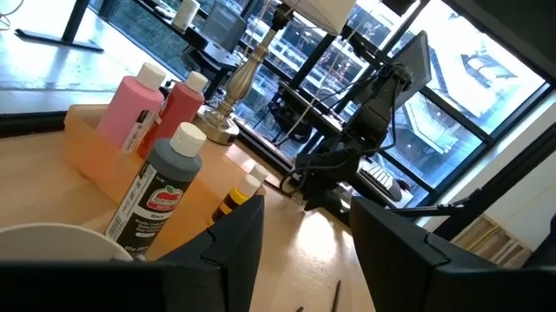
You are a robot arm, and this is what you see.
Question: What is the distance that the fingertips are from the bottle @ 168,170? Report lengths in centimeters.
Answer: about 18.6 centimetres

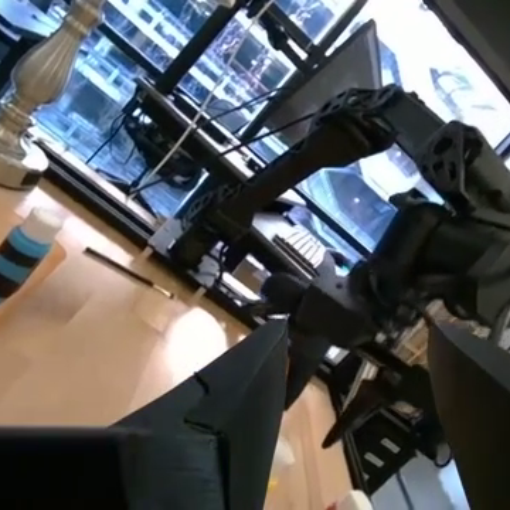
Question: What is the distance that the fingertips are from the bottle @ 24,247? Report lengths in centimeters.
Answer: about 38.5 centimetres

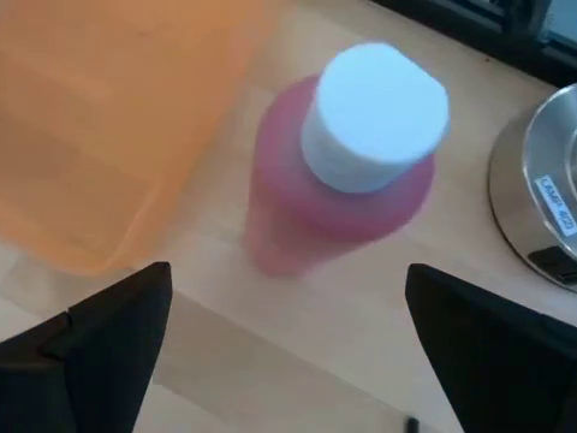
Question: What is the distance that the fingertips are from the pink bottle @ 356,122? Report lengths in centimeters.
Answer: about 4.7 centimetres

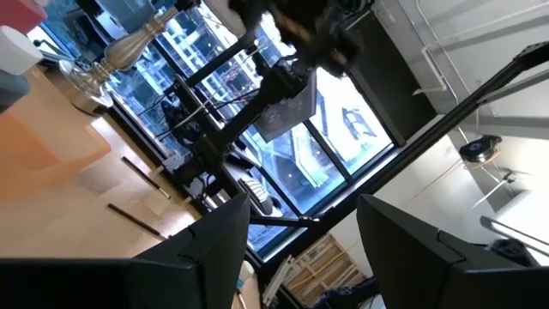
Question: What is the distance that the fingertips are from the white cap @ 21,56? Report lengths in centimeters.
Answer: about 23.0 centimetres

